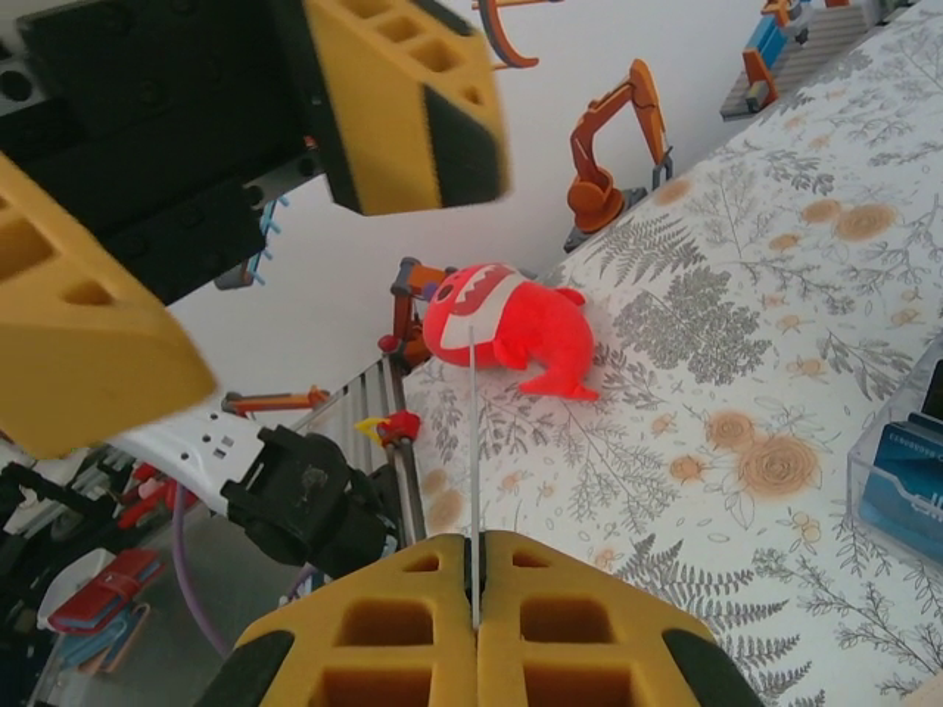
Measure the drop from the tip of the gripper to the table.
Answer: Around 26.2 cm.
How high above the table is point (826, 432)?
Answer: Around 0.0 cm.
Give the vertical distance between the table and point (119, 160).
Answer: Around 33.9 cm.
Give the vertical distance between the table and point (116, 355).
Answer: Around 31.9 cm.
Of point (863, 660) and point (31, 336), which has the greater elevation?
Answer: Point (31, 336).
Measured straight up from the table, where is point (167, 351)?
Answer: Around 31.5 cm.
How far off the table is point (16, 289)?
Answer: Around 33.3 cm.
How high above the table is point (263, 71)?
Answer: Around 33.3 cm.
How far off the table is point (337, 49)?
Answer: Around 32.7 cm.
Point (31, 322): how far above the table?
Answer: Around 32.9 cm.
